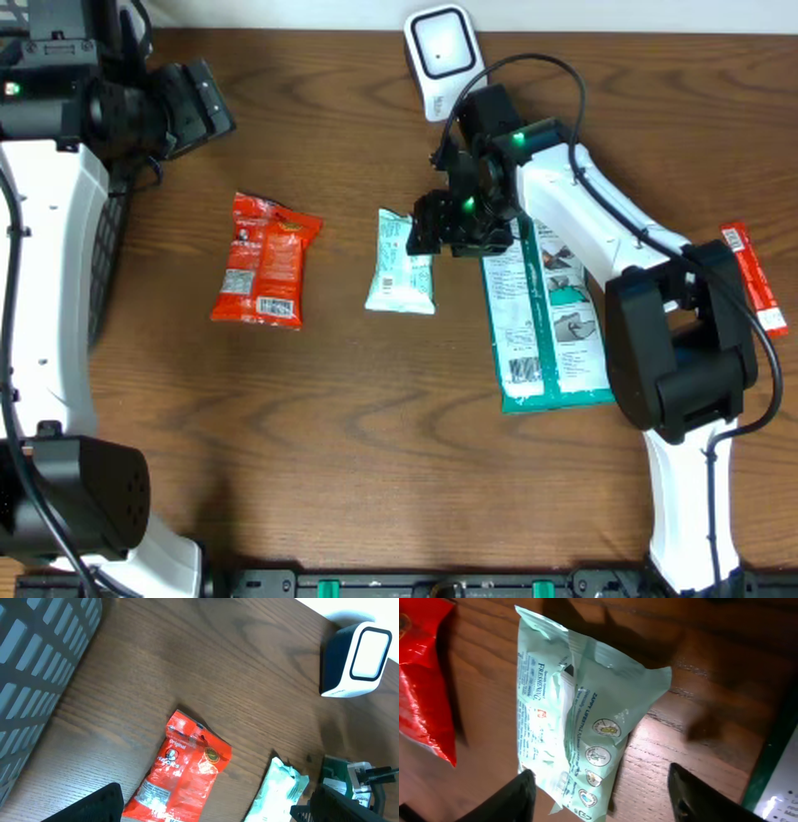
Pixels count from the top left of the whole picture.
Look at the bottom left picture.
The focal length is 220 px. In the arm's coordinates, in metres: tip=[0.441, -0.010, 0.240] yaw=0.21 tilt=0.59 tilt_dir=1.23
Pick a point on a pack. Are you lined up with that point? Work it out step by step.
Pack: at (275, 801)
Spot straight below the gripper: (162, 748)
Error right in the picture ≈ 0.200 m
Error up in the picture ≈ -0.099 m
Picture right, in the arm's axes = (cos(yaw), sin(yaw)) = (cos(0.21), sin(0.21)) = (0.978, 0.208)
Picture up, in the arm's axes = (-sin(yaw), cos(yaw)) = (-0.208, 0.978)
Move = error right × picture right + error up × picture up = 0.200 × (0.978, 0.208) + (-0.099) × (-0.208, 0.978) = (0.216, -0.055) m
Goal = tip + move = (0.441, -0.010) + (0.216, -0.055) = (0.657, -0.065) m
Length of the move = √(0.216² + (-0.055)²) = 0.223 m
Lined up (within 0.02 m)? 0.223 ≥ 0.02, so no
